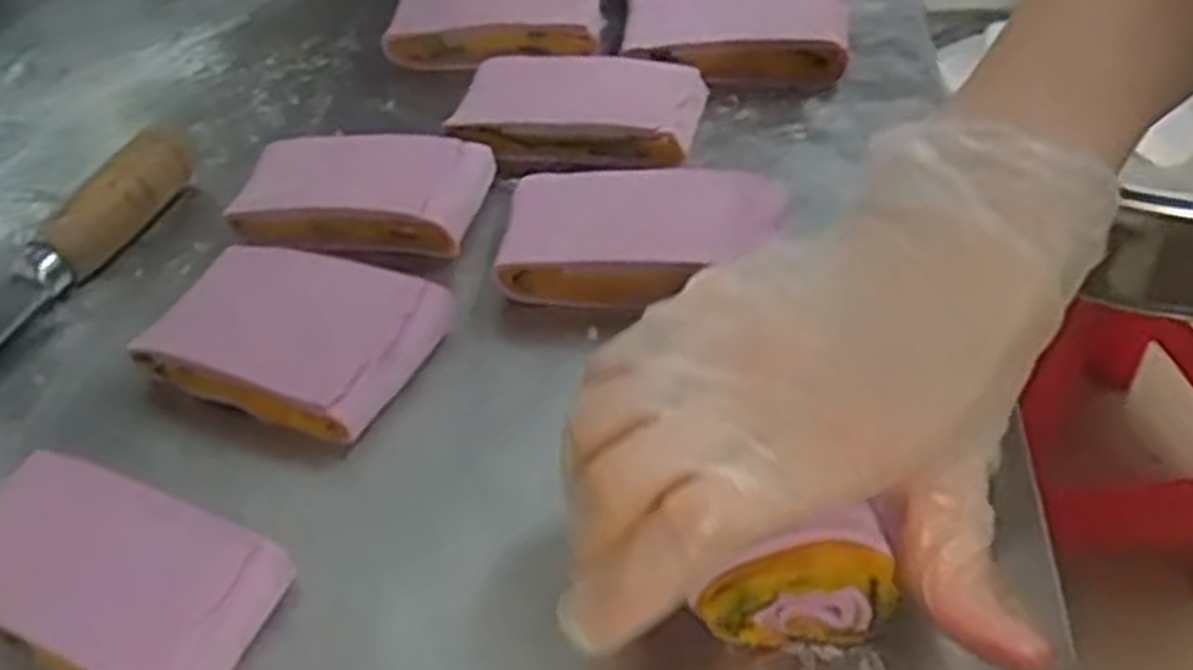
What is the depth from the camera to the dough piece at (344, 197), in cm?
46.7
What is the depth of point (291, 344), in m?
0.39
